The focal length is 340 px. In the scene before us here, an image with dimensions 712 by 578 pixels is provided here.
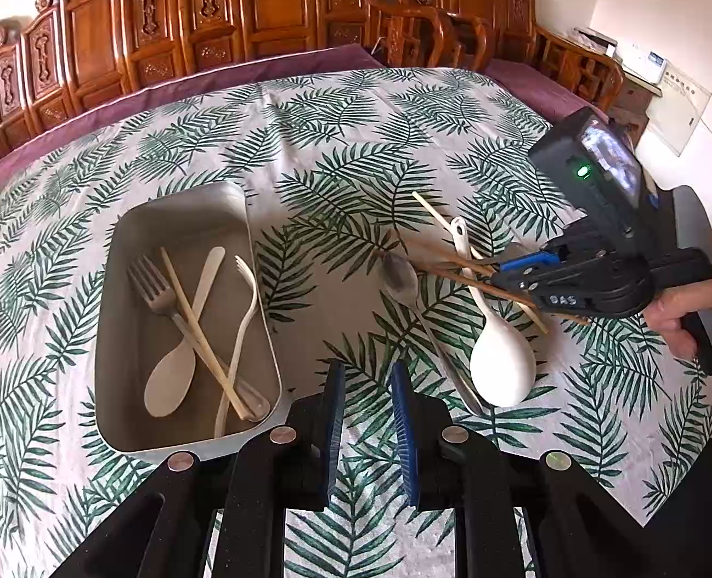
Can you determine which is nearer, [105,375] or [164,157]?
[105,375]

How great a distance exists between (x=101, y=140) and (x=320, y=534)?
66.8 cm

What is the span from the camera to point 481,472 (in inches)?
2.49

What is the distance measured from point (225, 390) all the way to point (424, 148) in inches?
14.34

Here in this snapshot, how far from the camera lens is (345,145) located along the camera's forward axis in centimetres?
40.2

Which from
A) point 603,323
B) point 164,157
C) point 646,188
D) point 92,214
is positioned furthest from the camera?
point 164,157

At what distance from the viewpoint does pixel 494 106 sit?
527 mm

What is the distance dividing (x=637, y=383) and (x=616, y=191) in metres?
0.214

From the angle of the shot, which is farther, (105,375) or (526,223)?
(526,223)

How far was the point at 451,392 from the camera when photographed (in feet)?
0.740

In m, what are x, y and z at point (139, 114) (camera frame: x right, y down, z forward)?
(-0.413, -0.326, 0.477)

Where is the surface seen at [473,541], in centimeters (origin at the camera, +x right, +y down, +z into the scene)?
(2.1, 4.6, 4.6)

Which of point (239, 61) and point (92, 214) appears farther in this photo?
point (239, 61)

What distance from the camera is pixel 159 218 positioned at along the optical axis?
10.42 inches

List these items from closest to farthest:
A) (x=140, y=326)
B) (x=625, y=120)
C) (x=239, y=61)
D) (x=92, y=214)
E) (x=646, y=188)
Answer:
(x=646, y=188) → (x=140, y=326) → (x=92, y=214) → (x=239, y=61) → (x=625, y=120)

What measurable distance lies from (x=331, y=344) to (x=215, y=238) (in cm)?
14.9

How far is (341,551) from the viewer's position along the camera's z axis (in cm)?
16.0

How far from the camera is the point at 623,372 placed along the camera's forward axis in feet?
0.756

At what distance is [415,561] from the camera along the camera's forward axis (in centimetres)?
15.6

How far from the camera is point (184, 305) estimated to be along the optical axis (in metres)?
0.243

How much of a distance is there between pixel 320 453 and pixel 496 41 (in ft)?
5.476

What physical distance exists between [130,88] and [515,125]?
126.1 centimetres

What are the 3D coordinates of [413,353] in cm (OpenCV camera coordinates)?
(4.2, 4.7, 24.3)
